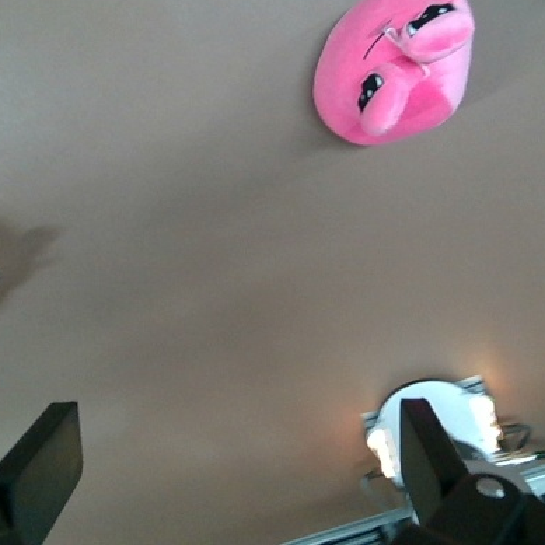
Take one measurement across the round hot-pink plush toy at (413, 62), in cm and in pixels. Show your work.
Real span ~ 14.7 cm
Endpoints: (325, 45), (467, 73)
Span in pixels = sqrt((467 - 325)**2 + (73 - 45)**2) = 145 px
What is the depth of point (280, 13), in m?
0.629
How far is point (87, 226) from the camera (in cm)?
73.1
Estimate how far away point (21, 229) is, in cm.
73.6
